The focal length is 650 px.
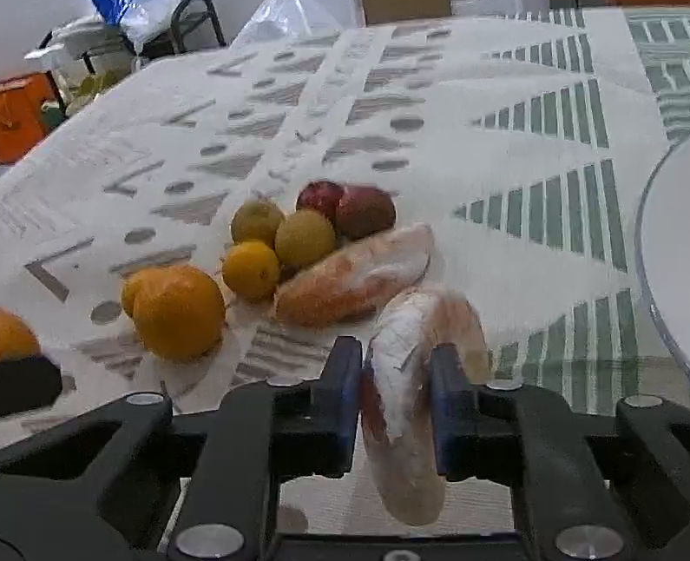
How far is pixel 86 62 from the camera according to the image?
1969 mm

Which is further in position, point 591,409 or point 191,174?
point 191,174

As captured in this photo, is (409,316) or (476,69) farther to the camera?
(476,69)

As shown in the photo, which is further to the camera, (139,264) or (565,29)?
(565,29)

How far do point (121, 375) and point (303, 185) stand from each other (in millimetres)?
134

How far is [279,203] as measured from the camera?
323 mm

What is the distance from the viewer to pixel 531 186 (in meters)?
0.28

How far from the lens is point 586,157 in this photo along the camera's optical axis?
290 mm

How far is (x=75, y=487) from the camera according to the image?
6.9cm

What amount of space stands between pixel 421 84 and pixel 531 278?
0.19 meters

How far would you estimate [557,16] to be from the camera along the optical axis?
1.422 ft

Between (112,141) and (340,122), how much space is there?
7.58 inches

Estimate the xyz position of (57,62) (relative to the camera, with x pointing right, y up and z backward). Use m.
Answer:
(-0.994, 0.706, -1.964)

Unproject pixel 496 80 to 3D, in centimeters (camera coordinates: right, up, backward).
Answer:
(9.1, 12.0, -37.0)

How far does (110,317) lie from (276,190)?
10.6 cm

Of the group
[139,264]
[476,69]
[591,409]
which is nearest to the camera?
[591,409]

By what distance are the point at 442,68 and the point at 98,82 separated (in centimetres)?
194.8

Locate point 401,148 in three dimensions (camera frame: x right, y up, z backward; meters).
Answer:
(0.030, 0.069, -0.337)

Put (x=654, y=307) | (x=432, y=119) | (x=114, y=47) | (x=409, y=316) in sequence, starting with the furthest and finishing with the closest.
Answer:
(x=114, y=47), (x=432, y=119), (x=654, y=307), (x=409, y=316)

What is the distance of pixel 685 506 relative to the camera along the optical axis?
0.06 metres

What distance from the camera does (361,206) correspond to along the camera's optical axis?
0.28 meters

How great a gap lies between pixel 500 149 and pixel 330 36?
258 mm

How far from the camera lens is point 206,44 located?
6.320ft
